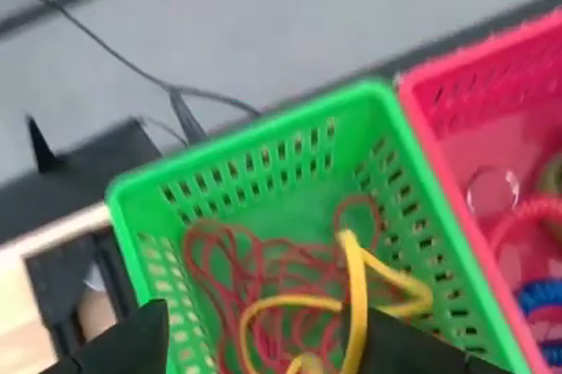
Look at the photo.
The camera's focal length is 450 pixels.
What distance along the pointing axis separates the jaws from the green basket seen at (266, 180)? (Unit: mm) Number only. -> 101
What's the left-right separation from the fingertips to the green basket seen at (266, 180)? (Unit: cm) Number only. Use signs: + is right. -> 1.2
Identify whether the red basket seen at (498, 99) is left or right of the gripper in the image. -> right
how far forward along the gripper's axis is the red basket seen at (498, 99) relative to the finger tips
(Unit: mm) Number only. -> 105
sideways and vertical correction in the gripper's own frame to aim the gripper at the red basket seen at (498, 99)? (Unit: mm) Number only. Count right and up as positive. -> [111, 50]
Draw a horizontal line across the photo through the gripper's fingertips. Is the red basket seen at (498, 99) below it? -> no
